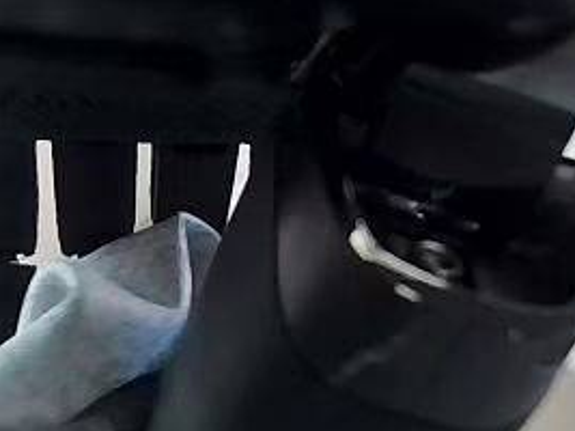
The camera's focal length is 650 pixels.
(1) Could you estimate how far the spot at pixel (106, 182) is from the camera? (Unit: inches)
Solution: 5.1 in
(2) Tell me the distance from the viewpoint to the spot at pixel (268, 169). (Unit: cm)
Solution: 6.6 cm
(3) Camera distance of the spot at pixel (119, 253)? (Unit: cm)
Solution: 10.0 cm
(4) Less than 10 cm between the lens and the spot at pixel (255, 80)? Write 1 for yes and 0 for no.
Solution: 1
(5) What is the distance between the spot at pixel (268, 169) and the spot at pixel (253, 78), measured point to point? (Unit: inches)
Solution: 0.3 in
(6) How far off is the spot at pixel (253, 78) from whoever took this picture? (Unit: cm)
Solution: 6.5 cm
